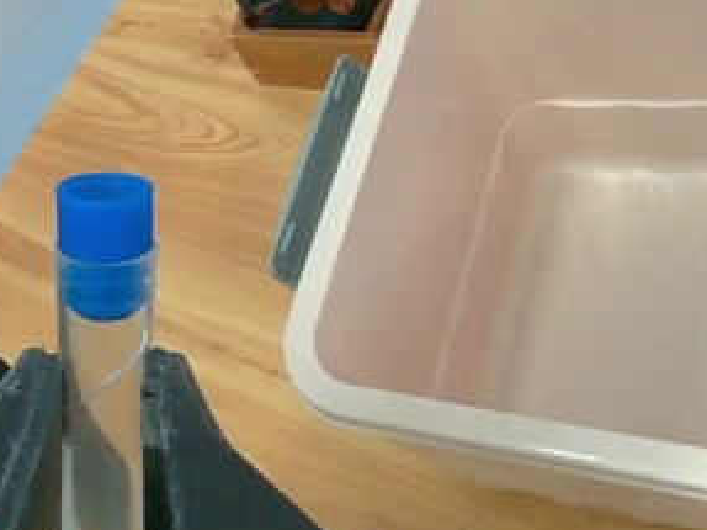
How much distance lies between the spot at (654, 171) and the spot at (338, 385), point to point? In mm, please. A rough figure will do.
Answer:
The spot at (654, 171) and the spot at (338, 385) are 218 millimeters apart.
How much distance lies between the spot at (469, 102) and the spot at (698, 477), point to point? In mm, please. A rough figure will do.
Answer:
The spot at (469, 102) and the spot at (698, 477) are 211 millimeters apart.
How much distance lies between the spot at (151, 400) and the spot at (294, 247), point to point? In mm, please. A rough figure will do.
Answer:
The spot at (151, 400) and the spot at (294, 247) are 293 millimeters apart.
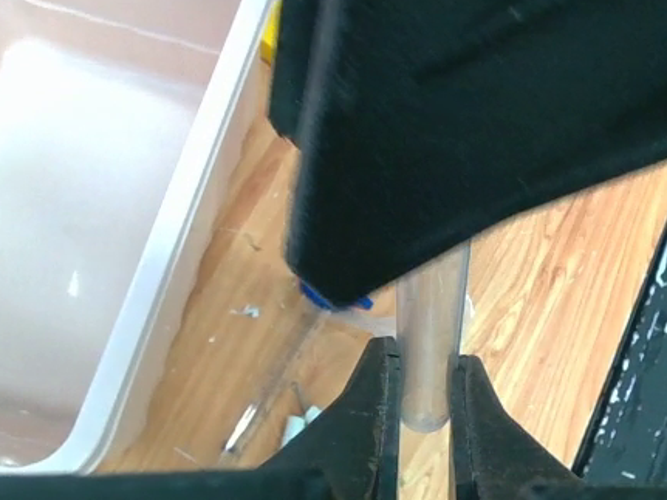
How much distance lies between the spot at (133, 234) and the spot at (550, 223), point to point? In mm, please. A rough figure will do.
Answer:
The spot at (133, 234) and the spot at (550, 223) are 275 millimeters apart.
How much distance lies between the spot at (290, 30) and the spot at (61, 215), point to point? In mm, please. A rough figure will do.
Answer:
The spot at (290, 30) and the spot at (61, 215) are 372 millimeters apart.
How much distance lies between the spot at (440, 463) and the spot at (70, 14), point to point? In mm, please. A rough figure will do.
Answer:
The spot at (440, 463) and the spot at (70, 14) are 365 millimeters apart.
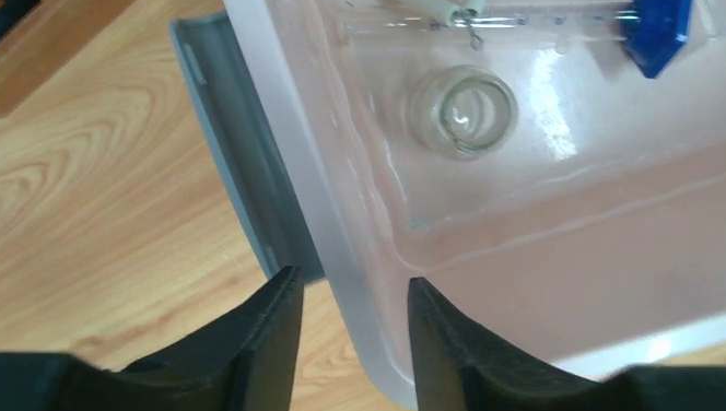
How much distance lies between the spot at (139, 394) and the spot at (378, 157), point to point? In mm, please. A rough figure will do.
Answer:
The spot at (139, 394) and the spot at (378, 157) are 249 millimeters apart.
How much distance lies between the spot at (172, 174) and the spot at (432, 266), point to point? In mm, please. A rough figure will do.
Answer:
The spot at (172, 174) and the spot at (432, 266) are 172 millimeters apart.
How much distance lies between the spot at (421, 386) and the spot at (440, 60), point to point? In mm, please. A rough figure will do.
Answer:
The spot at (421, 386) and the spot at (440, 60) are 210 millimeters apart.
